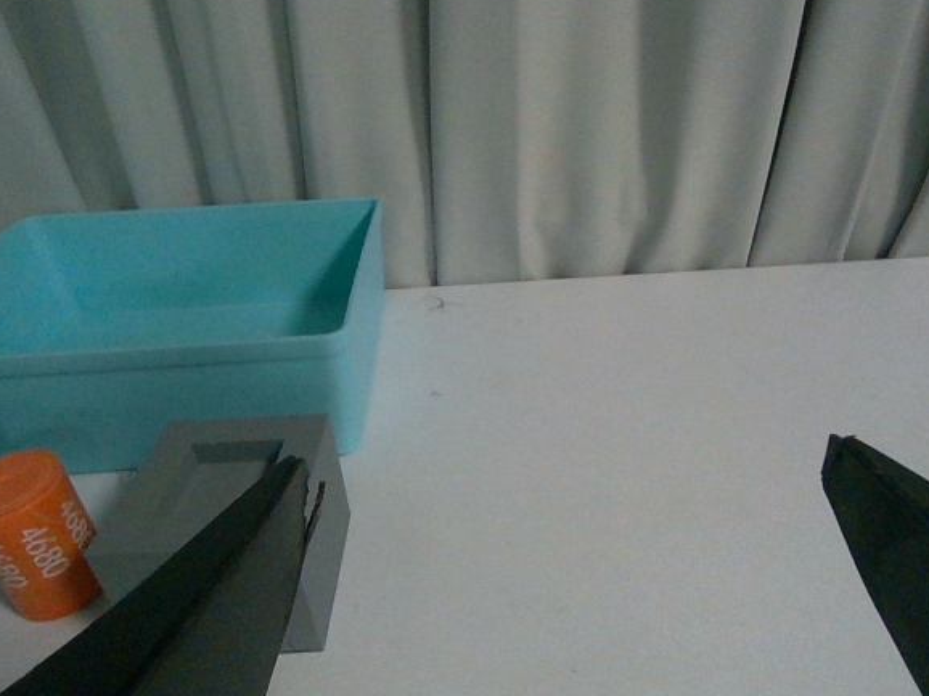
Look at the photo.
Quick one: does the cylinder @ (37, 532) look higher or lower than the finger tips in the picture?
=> lower
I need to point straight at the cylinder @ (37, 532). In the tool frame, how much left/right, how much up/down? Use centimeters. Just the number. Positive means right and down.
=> (-22.8, 17.5)
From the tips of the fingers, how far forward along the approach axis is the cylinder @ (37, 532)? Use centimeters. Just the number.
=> 13.8
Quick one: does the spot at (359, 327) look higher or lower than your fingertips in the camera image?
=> higher
